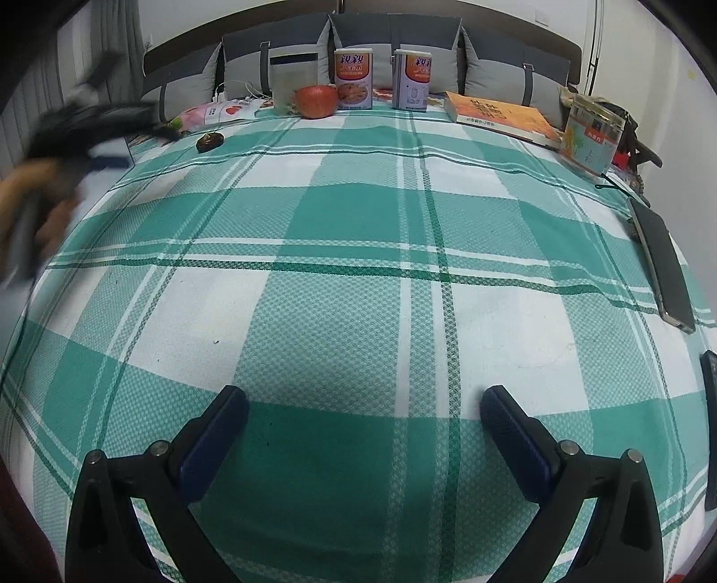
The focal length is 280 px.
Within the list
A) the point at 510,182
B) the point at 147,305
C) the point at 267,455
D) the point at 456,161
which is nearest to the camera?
the point at 267,455

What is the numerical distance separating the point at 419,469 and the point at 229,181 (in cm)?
27.7

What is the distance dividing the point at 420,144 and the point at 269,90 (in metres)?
1.137

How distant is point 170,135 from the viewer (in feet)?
0.587

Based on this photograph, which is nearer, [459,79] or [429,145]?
[429,145]

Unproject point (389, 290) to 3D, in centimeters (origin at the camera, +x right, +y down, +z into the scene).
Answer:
(1.4, -0.9, 14.5)

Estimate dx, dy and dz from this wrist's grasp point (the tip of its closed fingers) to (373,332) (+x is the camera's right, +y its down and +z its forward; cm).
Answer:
(0.4, -2.5, 0.0)

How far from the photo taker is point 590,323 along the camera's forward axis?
12.8 centimetres

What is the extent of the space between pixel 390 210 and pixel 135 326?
0.624ft

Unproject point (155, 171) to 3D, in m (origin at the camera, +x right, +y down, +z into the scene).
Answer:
(-0.310, -0.205, 0.288)

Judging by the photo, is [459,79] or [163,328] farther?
[459,79]

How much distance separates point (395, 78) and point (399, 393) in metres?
0.491

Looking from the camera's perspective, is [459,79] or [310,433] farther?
[459,79]

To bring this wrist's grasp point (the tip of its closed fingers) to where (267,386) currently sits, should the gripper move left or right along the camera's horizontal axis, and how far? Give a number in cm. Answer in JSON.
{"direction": "left", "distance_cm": 4.2}

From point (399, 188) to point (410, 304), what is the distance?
4.64 inches

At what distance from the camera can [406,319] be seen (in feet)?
0.439

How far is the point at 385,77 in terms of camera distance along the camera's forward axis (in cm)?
87.1

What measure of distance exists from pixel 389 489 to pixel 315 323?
3.23 inches

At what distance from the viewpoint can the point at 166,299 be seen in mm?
142

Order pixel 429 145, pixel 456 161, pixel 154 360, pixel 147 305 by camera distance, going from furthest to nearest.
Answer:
1. pixel 429 145
2. pixel 456 161
3. pixel 147 305
4. pixel 154 360

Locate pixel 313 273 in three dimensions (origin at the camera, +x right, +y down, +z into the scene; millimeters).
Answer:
(-27, -20, 153)

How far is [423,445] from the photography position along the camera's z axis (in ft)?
0.320

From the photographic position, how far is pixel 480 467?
0.297 ft

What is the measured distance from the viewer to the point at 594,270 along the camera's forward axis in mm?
157

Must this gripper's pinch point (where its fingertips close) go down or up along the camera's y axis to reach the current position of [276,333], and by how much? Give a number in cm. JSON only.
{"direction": "up", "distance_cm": 2.4}

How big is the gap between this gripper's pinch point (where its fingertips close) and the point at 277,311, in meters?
0.057

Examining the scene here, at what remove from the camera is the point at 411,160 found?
24.5cm
